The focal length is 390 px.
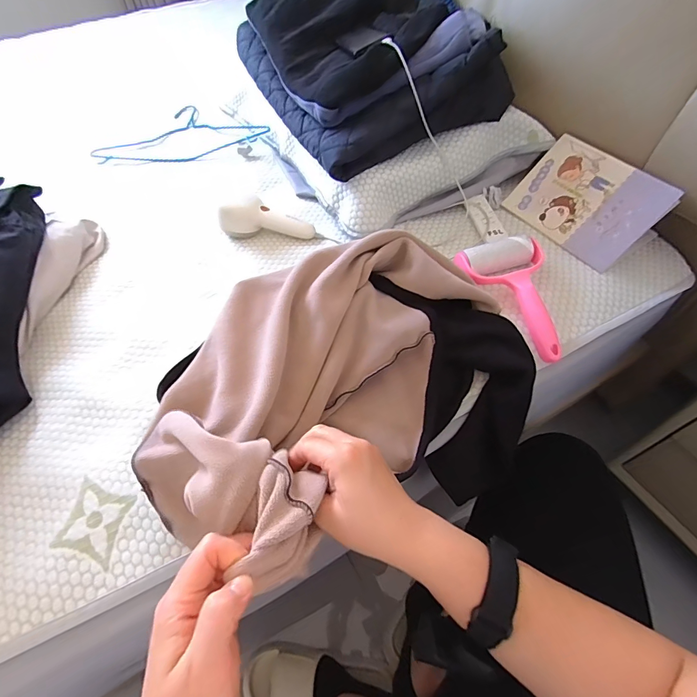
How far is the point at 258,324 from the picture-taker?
0.45m

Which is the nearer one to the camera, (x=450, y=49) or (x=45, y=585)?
(x=45, y=585)

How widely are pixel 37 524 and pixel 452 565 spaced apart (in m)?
0.42

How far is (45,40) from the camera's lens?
1.22 meters

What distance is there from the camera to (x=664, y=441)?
63.6 cm

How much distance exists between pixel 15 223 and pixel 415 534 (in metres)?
0.69

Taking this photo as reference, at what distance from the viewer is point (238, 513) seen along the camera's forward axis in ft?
0.92

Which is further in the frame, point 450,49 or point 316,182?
point 316,182

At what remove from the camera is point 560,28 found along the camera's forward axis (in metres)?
0.60

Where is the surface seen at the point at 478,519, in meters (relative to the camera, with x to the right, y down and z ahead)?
(0.202, 0.267, 0.607)

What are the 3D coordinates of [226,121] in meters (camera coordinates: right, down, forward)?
(-0.282, -0.524, 0.897)

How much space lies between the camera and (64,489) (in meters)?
0.42

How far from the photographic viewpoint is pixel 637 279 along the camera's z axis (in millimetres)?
576

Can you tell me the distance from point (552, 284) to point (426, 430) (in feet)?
1.00

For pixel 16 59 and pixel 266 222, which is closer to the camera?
pixel 266 222

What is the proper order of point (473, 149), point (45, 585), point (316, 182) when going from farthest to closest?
point (316, 182) → point (473, 149) → point (45, 585)

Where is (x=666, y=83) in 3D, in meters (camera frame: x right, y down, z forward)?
(0.417, -0.348, 0.510)

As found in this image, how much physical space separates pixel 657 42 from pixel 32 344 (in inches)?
36.82

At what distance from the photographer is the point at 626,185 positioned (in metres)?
0.57

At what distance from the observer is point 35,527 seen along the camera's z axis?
403 mm

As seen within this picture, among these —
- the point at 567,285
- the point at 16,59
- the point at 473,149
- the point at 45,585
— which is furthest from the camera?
the point at 16,59

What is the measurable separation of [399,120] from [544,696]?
66.6 centimetres

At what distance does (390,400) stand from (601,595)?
1.214ft
